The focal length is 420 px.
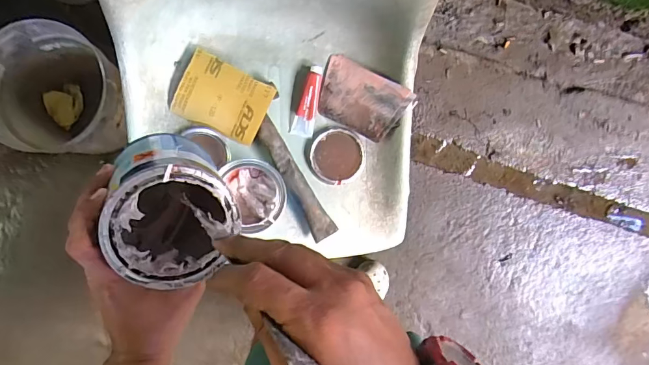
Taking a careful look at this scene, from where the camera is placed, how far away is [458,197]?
1329mm

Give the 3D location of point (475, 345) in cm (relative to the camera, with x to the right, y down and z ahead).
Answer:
(46.5, 50.3, 128.6)

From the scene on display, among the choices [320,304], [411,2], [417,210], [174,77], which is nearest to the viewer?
[320,304]

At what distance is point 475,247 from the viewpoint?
133.0cm

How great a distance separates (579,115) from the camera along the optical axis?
1336 millimetres

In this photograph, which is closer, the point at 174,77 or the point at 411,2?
the point at 411,2

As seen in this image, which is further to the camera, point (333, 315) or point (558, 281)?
point (558, 281)

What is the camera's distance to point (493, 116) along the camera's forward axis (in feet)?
4.367

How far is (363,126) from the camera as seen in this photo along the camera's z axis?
70.9 centimetres

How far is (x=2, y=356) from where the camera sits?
1252 mm

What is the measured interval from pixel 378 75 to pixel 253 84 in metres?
0.204

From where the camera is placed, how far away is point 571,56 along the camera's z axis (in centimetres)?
138.1

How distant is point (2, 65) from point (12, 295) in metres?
0.692

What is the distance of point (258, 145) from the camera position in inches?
27.54

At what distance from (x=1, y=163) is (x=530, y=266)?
5.423ft

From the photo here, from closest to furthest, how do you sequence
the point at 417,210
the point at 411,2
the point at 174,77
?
1. the point at 411,2
2. the point at 174,77
3. the point at 417,210

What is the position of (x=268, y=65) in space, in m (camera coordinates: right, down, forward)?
(-0.093, -0.196, 0.703)

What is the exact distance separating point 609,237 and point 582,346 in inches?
14.16

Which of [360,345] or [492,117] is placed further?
[492,117]

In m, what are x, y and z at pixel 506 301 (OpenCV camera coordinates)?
(0.581, 0.379, 1.336)

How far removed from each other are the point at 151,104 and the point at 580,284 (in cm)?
137.1

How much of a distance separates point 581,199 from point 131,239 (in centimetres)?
139.8

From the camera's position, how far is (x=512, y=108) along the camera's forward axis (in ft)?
4.371
